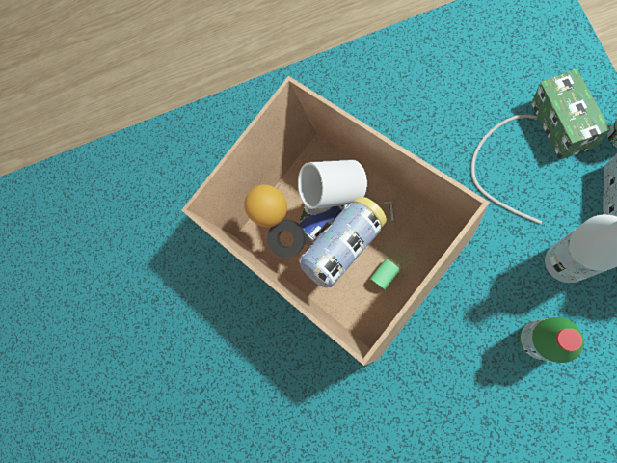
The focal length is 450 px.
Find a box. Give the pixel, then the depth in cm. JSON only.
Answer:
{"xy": [569, 114], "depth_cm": 80.6}

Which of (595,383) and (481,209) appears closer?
(481,209)

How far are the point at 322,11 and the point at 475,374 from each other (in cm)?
159.3

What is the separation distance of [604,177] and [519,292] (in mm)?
265

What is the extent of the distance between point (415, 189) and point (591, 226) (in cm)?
29.4

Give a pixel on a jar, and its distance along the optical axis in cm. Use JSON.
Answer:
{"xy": [342, 241], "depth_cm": 70.3}

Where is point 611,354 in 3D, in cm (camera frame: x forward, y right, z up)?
(77.5, 51.7, -20.9)

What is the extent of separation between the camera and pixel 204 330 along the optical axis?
96.0cm

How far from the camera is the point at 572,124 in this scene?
0.801 m

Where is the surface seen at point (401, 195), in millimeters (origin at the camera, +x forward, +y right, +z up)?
(922, 189, 73)

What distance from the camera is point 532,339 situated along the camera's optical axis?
71.2 centimetres

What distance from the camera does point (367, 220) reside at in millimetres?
719

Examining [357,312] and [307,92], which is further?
[357,312]

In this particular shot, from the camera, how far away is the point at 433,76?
3.174 ft

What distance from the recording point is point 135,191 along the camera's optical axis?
108.2 centimetres

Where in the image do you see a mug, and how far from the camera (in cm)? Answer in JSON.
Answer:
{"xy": [335, 184], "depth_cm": 74.2}

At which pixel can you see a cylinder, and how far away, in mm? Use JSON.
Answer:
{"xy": [385, 274], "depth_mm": 859}

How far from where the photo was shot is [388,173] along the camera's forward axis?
0.879 meters

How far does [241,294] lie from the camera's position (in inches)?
37.76

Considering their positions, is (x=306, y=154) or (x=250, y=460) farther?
(x=306, y=154)

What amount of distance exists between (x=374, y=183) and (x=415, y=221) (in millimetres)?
116
